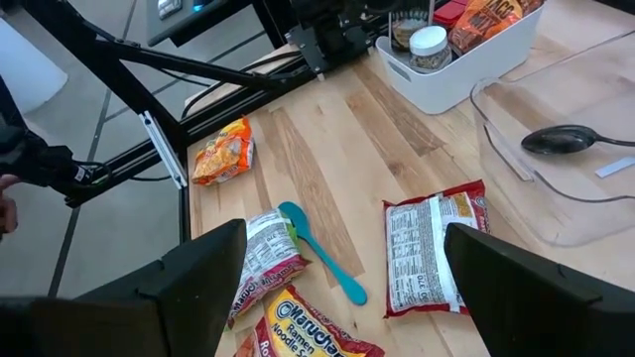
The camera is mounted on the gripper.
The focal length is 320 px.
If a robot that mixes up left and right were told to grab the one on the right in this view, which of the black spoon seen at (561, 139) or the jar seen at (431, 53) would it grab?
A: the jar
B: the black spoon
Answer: A
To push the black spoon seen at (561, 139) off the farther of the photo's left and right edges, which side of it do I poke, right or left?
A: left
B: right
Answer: B
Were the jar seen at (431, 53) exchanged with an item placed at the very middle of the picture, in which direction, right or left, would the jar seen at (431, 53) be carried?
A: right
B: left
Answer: B
